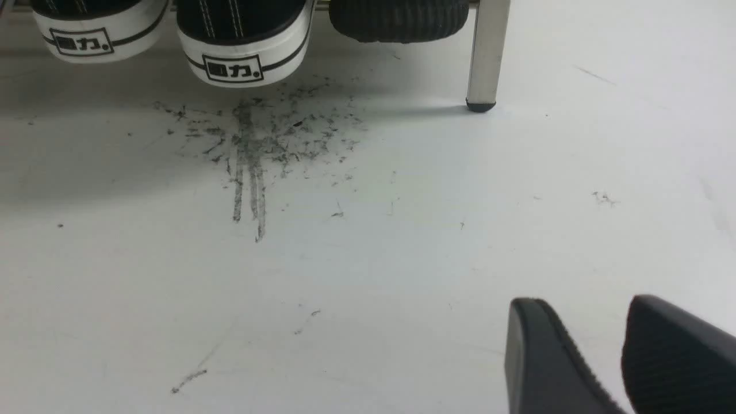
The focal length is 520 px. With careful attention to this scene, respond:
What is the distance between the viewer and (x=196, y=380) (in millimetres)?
246

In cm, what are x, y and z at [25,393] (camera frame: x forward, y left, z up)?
(24.4, 16.1, -8.5)

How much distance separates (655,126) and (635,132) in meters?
0.02

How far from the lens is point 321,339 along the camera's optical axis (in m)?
0.26

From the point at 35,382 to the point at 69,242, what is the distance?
91mm

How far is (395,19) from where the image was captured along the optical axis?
1.009ft

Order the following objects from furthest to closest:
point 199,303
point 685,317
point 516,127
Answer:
point 516,127 > point 199,303 > point 685,317

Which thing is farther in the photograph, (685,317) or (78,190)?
(78,190)

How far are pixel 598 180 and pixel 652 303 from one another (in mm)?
244

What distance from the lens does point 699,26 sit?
1.580 feet

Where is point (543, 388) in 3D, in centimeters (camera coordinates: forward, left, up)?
(8.0, -2.6, -2.7)

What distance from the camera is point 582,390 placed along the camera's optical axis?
79 mm

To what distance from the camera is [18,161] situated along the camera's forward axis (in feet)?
1.19

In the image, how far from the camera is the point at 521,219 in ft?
1.03

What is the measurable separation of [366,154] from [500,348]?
0.541 feet

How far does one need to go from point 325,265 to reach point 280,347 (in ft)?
0.18

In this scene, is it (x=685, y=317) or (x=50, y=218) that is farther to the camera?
(x=50, y=218)

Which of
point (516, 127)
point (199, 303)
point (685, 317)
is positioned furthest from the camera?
point (516, 127)

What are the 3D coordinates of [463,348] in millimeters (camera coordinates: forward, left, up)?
(254, -46, -67)

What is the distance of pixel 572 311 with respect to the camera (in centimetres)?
26.8

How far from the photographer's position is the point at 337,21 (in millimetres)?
322

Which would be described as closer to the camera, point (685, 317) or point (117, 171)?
point (685, 317)

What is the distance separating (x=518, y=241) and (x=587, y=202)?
2.29 inches
